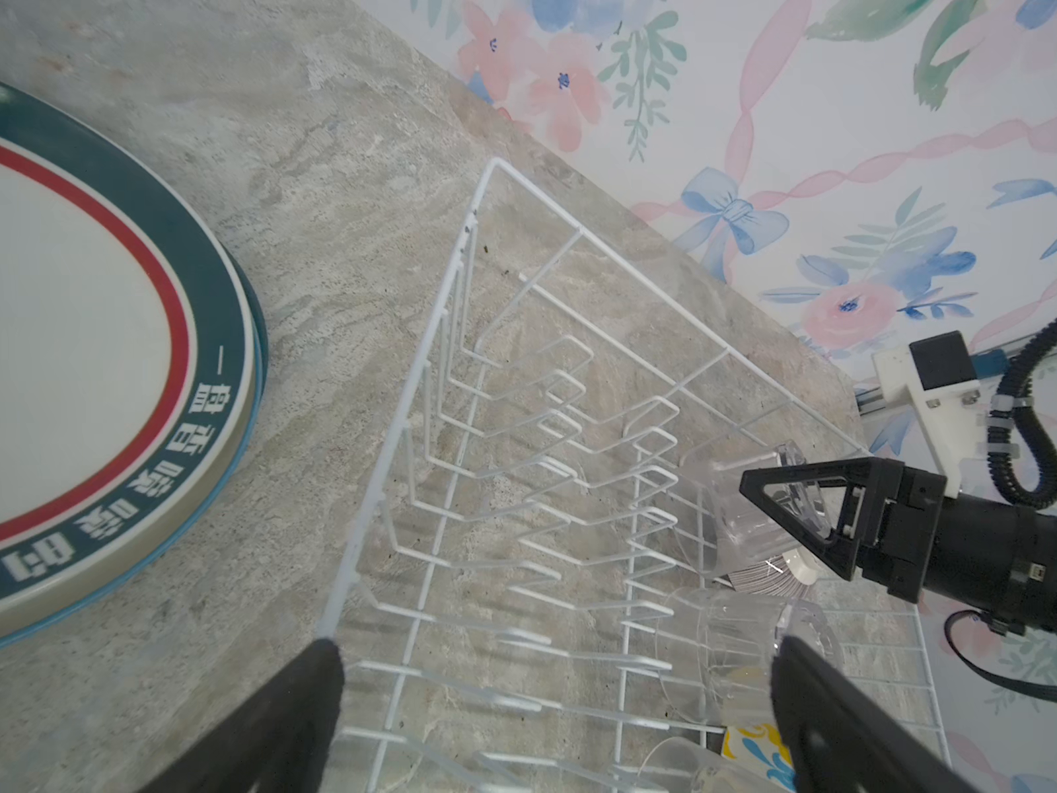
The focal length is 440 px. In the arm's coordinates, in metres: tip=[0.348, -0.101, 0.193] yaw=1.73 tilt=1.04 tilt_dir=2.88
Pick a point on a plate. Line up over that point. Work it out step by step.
Plate: at (99, 367)
Going straight down, the gripper lands at: (350, 648)
Offset right in the image ≈ -0.122 m
Offset up in the image ≈ 0.099 m
Image right, in the arm's axes = (cos(yaw), sin(yaw)) = (cos(1.73), sin(1.73)) = (-0.159, 0.987)
Image up, in the arm's axes = (-sin(yaw), cos(yaw)) = (-0.987, -0.159)
Move = offset right · image right + offset up · image up = -0.122 · (-0.159, 0.987) + 0.099 · (-0.987, -0.159) = (-0.078, -0.136) m
Target = tip + move = (0.348, -0.101) + (-0.078, -0.136) = (0.270, -0.237) m
Length of the move = √((-0.078)² + (-0.136)²) = 0.157 m
Lined up to begin with (within 0.02 m)? 0.157 ≥ 0.02, so no
